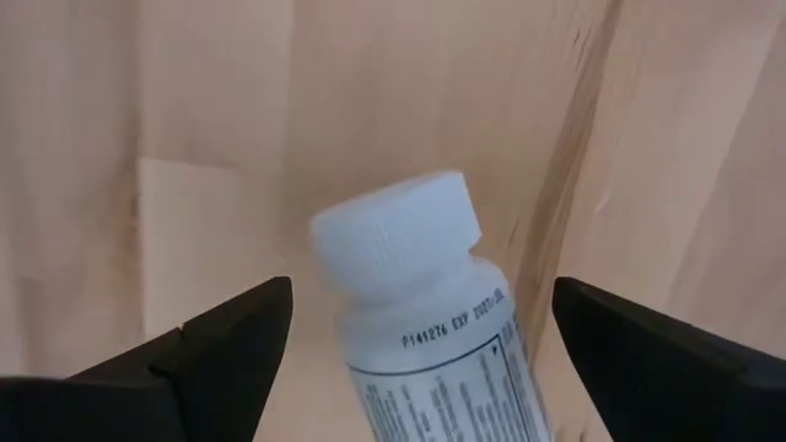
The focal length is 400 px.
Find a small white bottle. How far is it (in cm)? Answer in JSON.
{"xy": [446, 387], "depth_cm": 9.1}
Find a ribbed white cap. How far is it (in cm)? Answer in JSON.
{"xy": [399, 231], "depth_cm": 9.2}
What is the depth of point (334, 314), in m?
0.144
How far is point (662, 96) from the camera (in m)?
0.122
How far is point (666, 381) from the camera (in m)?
0.069
